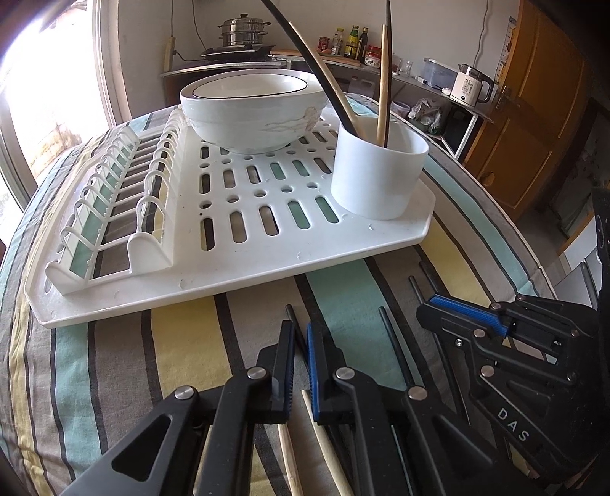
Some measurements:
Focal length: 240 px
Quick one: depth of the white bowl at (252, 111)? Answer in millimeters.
Depth: 151 millimeters.
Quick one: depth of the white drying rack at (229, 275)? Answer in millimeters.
Depth: 134 millimeters.
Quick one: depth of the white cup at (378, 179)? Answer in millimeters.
Depth: 143 millimeters.
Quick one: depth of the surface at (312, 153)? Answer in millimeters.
Depth: 227 millimeters.
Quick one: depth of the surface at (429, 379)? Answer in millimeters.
Depth: 119 millimeters.
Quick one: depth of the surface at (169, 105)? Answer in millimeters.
Depth: 1004 millimeters.
